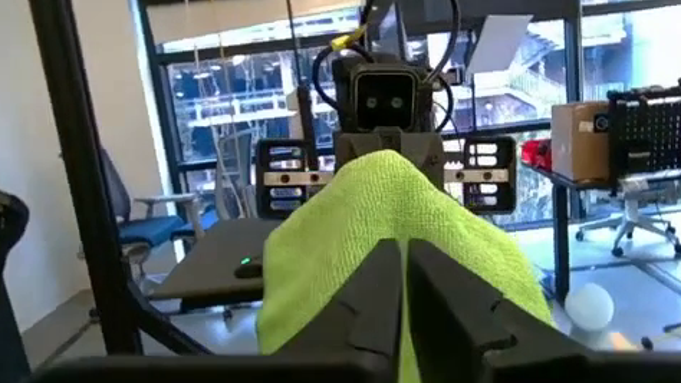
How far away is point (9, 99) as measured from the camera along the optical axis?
2.901 metres

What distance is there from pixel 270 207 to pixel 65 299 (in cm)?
370.4

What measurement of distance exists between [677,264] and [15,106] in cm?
432.9

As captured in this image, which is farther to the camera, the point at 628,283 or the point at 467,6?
the point at 467,6

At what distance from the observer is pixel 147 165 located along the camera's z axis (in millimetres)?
3532

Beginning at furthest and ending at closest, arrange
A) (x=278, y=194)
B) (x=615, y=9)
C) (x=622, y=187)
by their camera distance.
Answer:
(x=615, y=9) > (x=622, y=187) > (x=278, y=194)

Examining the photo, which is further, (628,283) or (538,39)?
(538,39)

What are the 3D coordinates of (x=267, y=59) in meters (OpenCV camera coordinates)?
(-0.546, -1.006, 3.535)

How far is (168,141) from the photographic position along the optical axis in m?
3.679

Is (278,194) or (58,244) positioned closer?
(278,194)

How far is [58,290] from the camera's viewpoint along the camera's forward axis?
335.9 centimetres

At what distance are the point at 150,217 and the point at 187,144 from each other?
63.5 cm

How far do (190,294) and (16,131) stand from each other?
2.545 meters

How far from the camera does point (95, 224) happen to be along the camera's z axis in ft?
1.976

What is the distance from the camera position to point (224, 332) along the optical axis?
286.5cm

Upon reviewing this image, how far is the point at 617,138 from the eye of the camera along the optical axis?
208.4 centimetres

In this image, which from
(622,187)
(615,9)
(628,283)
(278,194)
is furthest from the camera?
(615,9)

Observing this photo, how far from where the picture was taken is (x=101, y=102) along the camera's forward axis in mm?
3417

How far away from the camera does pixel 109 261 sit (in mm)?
613

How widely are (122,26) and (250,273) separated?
9.570 feet

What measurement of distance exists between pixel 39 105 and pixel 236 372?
374.3 centimetres

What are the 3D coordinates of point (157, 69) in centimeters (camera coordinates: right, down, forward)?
(-139.9, -93.7, 359.6)

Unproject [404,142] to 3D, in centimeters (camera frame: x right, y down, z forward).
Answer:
(4.4, -3.3, 31.5)
